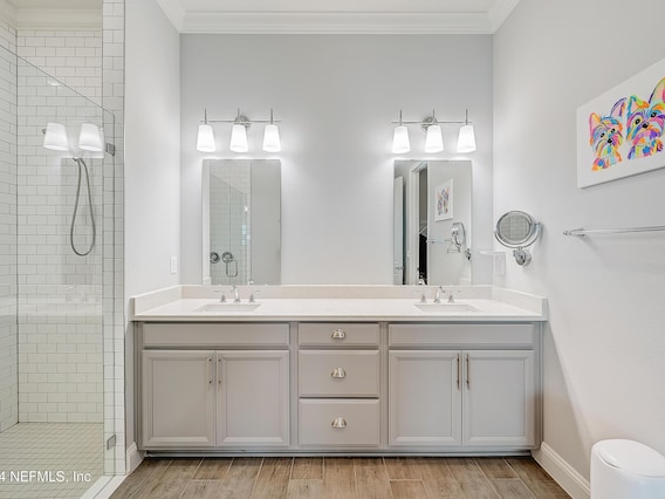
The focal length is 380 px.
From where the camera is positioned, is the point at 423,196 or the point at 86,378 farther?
the point at 423,196

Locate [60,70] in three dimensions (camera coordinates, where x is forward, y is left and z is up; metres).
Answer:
(2.59, 1.83, 1.20)

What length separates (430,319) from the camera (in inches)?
84.5

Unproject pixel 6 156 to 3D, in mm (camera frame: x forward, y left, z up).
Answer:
(1817, 1534, 439)

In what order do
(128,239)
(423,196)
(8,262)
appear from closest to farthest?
(8,262)
(128,239)
(423,196)

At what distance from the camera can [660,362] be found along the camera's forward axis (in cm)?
137

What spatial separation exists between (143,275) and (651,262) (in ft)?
8.14

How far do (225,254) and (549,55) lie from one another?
239 centimetres

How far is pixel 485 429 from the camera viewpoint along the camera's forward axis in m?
2.15

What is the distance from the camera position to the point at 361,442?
2.17 meters

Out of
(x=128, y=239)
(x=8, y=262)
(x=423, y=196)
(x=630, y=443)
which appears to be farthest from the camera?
(x=423, y=196)

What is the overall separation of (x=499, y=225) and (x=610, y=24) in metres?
1.13

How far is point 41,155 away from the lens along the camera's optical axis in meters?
1.90

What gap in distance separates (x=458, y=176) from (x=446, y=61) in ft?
2.75

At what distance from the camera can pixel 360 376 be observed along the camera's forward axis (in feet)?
7.13

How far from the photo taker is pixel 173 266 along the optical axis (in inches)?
106

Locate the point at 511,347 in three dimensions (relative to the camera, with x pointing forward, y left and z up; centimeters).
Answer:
(215, -102, -56)

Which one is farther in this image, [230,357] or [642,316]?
[230,357]

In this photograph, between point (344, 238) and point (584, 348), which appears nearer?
point (584, 348)

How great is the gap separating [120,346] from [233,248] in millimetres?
1001

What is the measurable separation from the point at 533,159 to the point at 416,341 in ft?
4.20

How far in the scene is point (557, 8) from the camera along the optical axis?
6.55ft

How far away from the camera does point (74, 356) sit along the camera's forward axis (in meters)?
2.03
